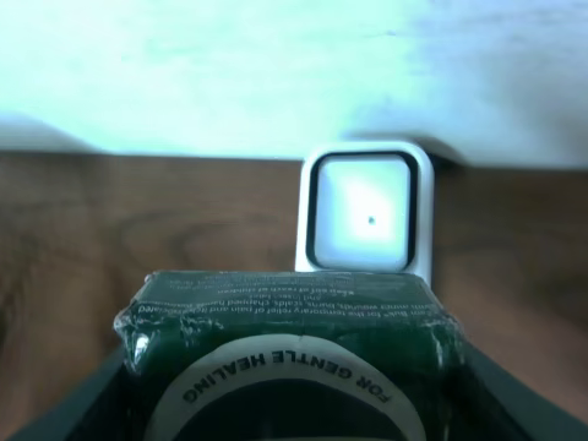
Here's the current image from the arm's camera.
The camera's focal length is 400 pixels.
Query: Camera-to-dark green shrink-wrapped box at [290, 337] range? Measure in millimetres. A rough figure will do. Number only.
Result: 72
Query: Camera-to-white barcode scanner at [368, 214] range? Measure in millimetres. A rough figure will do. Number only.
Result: 257
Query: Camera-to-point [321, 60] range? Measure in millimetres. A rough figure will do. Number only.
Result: 257
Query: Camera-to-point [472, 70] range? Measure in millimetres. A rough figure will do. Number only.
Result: 236
